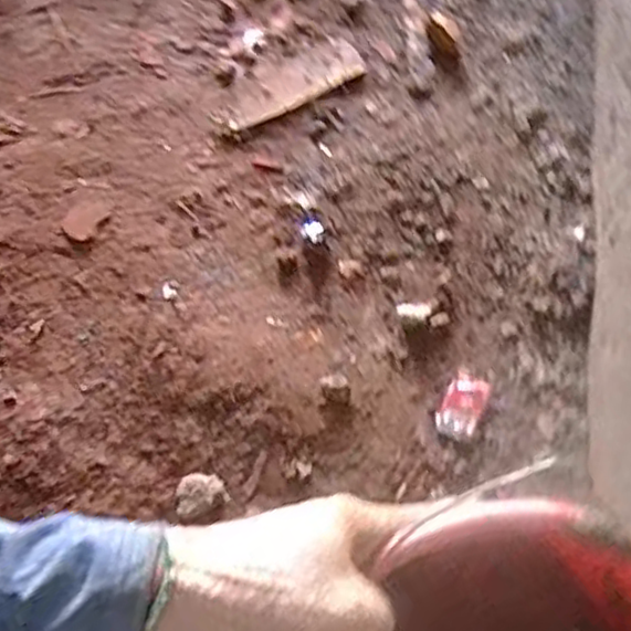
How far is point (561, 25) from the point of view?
1.670m

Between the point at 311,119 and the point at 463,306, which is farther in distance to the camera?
the point at 311,119

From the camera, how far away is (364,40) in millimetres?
1692

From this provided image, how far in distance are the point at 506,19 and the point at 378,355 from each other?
0.853 m

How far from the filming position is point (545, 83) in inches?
63.66

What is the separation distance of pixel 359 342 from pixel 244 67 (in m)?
0.680

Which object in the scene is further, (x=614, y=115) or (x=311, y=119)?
(x=311, y=119)

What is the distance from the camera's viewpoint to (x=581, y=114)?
1.587 m

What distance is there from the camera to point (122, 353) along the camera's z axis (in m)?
1.429

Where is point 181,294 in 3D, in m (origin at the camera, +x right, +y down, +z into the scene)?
(-0.250, -0.041, 1.465)

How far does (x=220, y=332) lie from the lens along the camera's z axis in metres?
1.445

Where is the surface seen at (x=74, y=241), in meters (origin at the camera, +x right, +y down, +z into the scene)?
(-0.468, -0.146, 1.522)

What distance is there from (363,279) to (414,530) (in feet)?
3.573

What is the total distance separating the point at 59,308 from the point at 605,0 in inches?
51.21

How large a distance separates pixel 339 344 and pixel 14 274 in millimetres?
629

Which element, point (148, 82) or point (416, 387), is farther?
point (148, 82)

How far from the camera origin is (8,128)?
1.628m

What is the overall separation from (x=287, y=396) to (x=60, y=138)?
720 millimetres

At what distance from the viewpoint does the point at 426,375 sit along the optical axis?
1438 millimetres

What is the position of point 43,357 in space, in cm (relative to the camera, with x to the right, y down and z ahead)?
(-48.9, 7.4, 142.8)

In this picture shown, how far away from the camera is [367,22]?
1.713 meters
